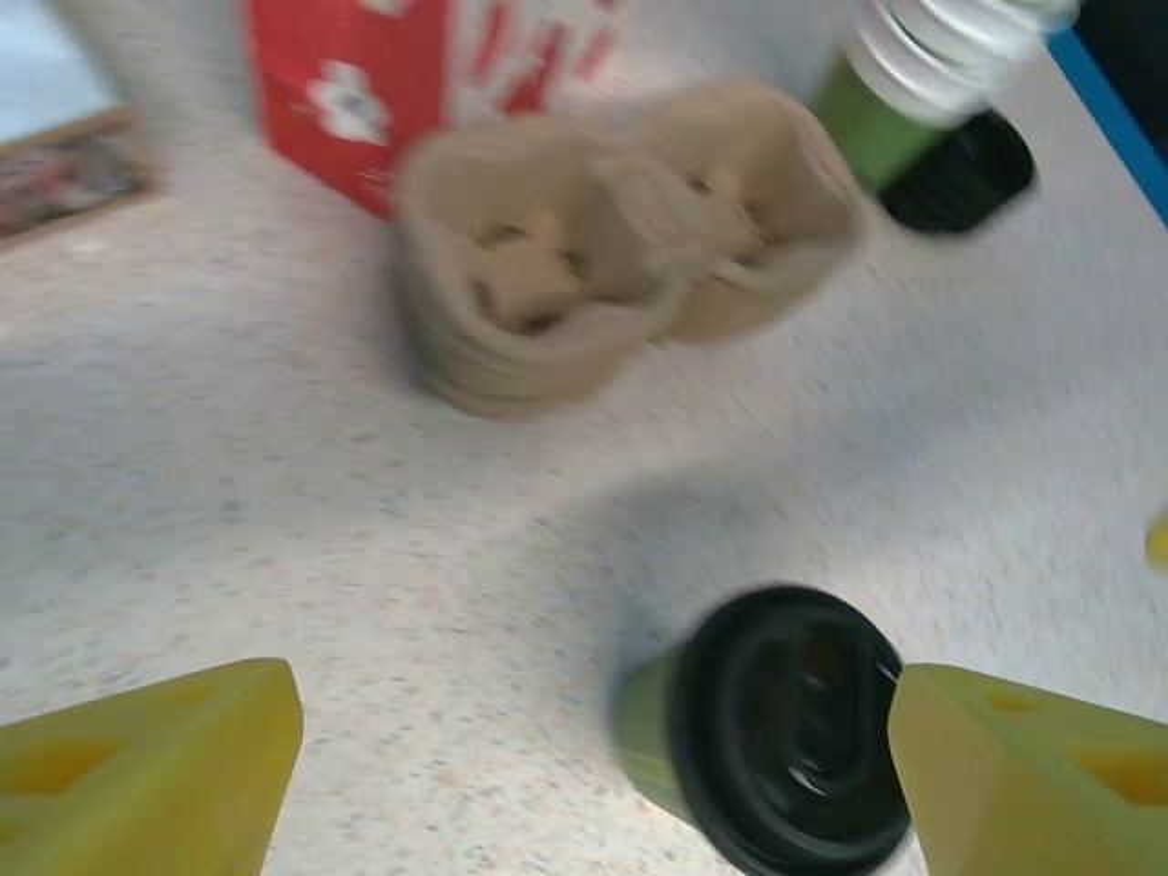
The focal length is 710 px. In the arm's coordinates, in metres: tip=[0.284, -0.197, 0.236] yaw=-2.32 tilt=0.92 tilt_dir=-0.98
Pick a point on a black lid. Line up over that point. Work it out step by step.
Black lid: pixel (785, 688)
Where the gripper would land: (433, 730)
Offset right in the picture: about 0.092 m
Offset up in the picture: about 0.011 m
Picture right, in the arm's axes = (cos(yaw), sin(yaw)) = (cos(-2.32), sin(-2.32)) = (-0.681, -0.732)
Picture up, in the arm's axes = (-sin(yaw), cos(yaw)) = (0.732, -0.681)
Move = offset right * picture right + offset up * picture up = 0.092 * (-0.681, -0.732) + 0.011 * (0.732, -0.681) = (-0.055, -0.075) m
Goal = tip + move = (0.284, -0.197) + (-0.055, -0.075) = (0.229, -0.272) m
Distance to move = sqrt((-0.055)^2 + (-0.075)^2) = 0.093 m
Lined up before moving (within 0.02 m)? 0.093 >= 0.02, so no
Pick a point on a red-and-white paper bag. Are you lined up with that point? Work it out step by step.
Red-and-white paper bag: pixel (358, 73)
Where the gripper would land: (433, 730)
Offset right in the picture: about -0.066 m
Offset up in the picture: about 0.261 m
Picture right, in the arm's axes = (cos(yaw), sin(yaw)) = (cos(-2.32), sin(-2.32)) = (-0.681, -0.732)
Picture up, in the arm's axes = (-sin(yaw), cos(yaw)) = (0.732, -0.681)
Move = offset right * picture right + offset up * picture up = -0.066 * (-0.681, -0.732) + 0.261 * (0.732, -0.681) = (0.236, -0.129) m
Goal = tip + move = (0.284, -0.197) + (0.236, -0.129) = (0.520, -0.326) m
Distance to move = sqrt(0.236^2 + (-0.129)^2) = 0.269 m
Lined up (within 0.02 m)? 0.269 >= 0.02, so no
